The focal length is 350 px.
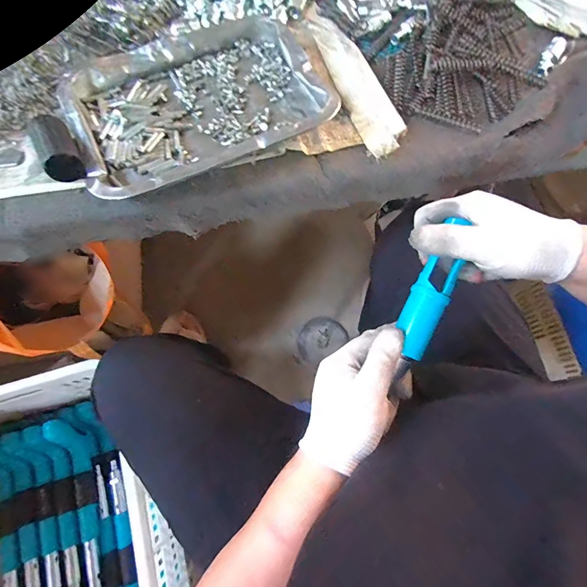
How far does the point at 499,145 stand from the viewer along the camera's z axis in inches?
14.53

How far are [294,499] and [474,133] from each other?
1.299 feet

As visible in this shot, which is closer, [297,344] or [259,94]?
[259,94]

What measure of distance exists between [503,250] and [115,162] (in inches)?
14.07

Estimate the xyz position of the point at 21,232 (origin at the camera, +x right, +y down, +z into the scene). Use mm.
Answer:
(-267, -60, 341)

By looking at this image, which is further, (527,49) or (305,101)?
(527,49)

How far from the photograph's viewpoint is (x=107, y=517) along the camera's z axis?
0.704m

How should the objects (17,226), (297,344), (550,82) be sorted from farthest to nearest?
(297,344)
(550,82)
(17,226)

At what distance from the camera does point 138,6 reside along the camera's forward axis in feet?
1.364

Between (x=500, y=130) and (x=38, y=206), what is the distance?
481mm

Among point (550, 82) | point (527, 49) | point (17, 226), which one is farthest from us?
point (527, 49)

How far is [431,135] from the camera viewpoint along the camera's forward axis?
37.5cm

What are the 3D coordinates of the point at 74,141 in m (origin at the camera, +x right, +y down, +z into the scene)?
(-0.220, -0.152, 0.347)

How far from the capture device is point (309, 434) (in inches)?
11.02

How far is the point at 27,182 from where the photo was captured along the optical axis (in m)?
0.343

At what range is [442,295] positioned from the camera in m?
0.280

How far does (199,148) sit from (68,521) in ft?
2.480

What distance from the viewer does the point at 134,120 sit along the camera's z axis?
361mm

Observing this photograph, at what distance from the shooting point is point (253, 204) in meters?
0.365

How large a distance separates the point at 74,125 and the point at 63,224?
0.323 feet

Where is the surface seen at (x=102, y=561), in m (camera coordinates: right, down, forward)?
(-0.368, 0.517, 0.669)

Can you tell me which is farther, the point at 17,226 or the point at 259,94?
the point at 259,94

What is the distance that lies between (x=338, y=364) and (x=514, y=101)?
1.176 feet
